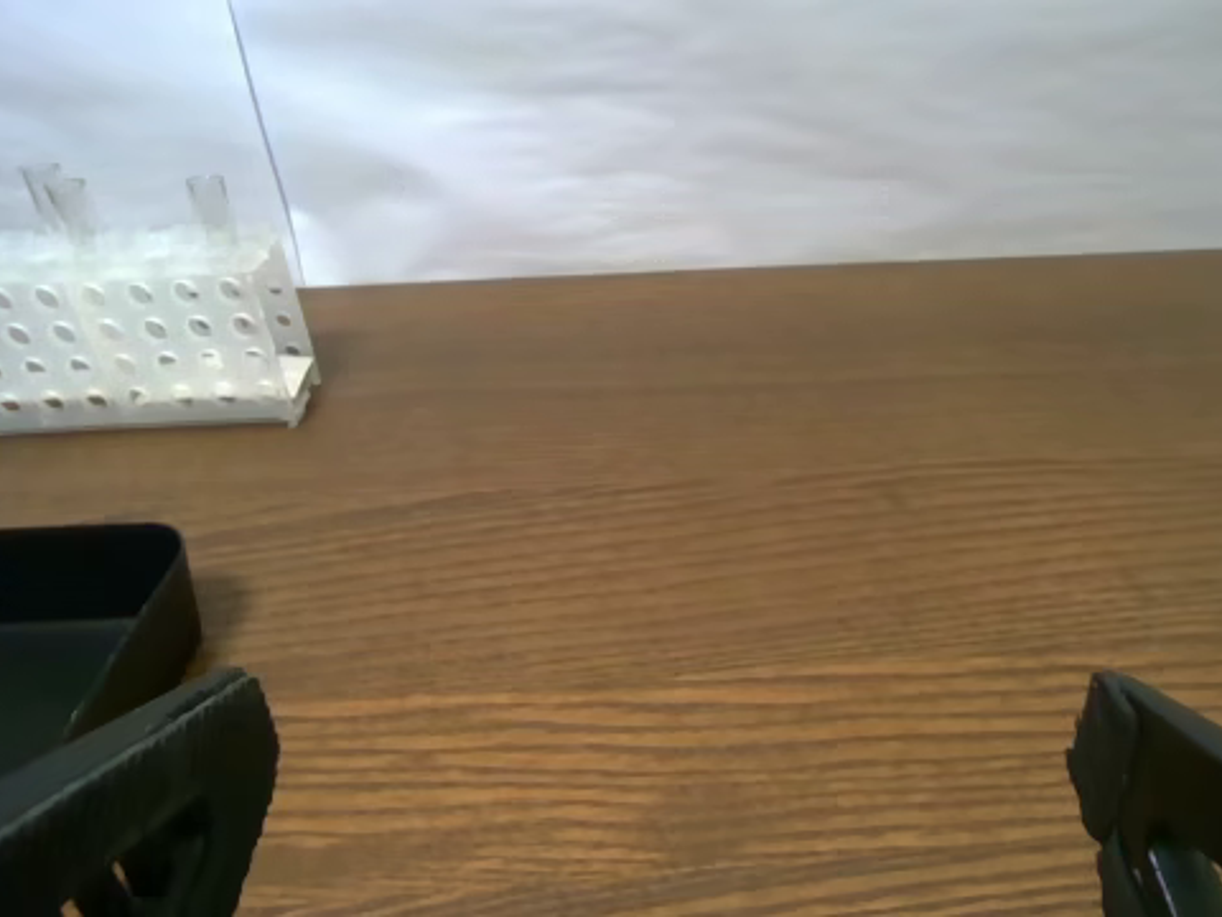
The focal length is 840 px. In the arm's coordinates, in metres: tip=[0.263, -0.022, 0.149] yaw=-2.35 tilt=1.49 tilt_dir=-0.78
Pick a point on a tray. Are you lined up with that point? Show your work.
Tray: at (14, 541)
Going straight down, the gripper lands: below the picture
Error right in the picture: about -0.252 m
Error up in the picture: about 0.174 m
Picture right, in the arm's axes = (cos(yaw), sin(yaw)) = (cos(-2.35), sin(-2.35)) = (-0.703, -0.711)
Picture up, in the arm's axes = (-sin(yaw), cos(yaw)) = (0.711, -0.703)
Move = error right * picture right + error up * picture up = -0.252 * (-0.703, -0.711) + 0.174 * (0.711, -0.703) = (0.301, 0.057) m
Goal = tip + move = (0.263, -0.022) + (0.301, 0.057) = (0.564, 0.035) m
Length of the move = sqrt(0.301^2 + 0.057^2) = 0.306 m
Lined up (within 0.02 m)? 0.306 >= 0.02, so no
